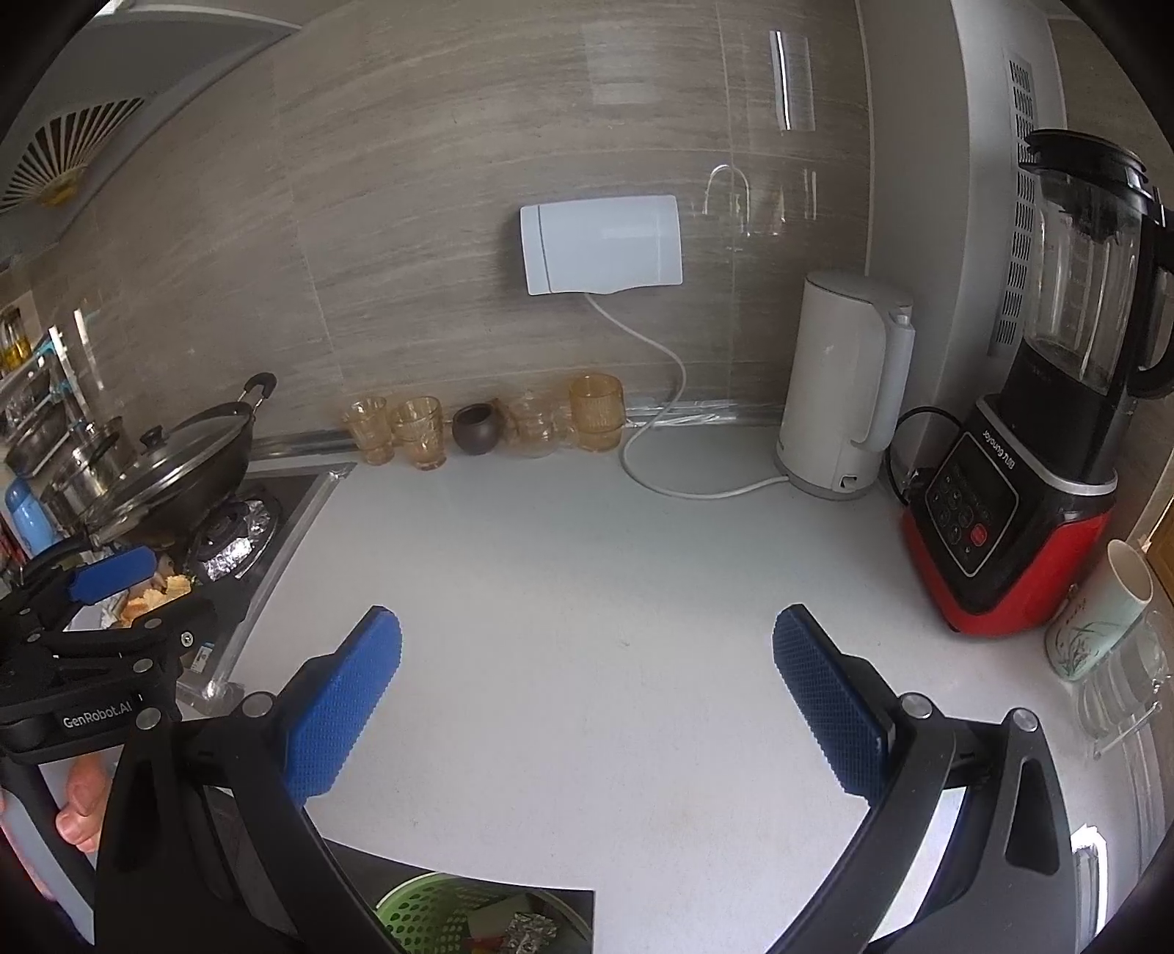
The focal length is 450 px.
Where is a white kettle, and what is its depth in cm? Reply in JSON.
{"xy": [853, 349], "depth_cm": 39.1}
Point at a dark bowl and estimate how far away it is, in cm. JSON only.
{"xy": [478, 422], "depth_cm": 65.3}
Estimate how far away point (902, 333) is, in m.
0.317
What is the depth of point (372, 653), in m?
0.096
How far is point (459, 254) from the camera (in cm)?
52.4
